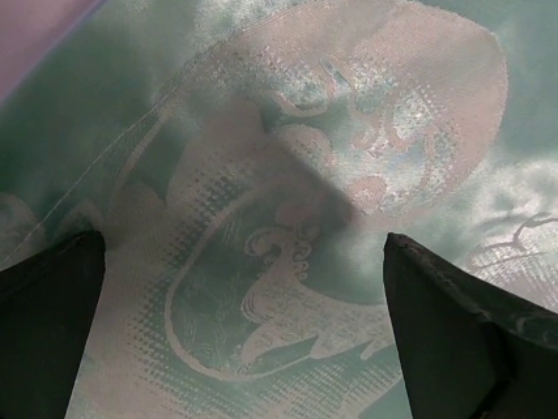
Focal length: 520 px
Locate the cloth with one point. [374, 64]
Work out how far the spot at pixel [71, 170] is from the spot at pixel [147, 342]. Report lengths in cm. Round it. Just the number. 7
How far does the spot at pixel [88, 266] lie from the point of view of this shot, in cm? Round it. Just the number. 14
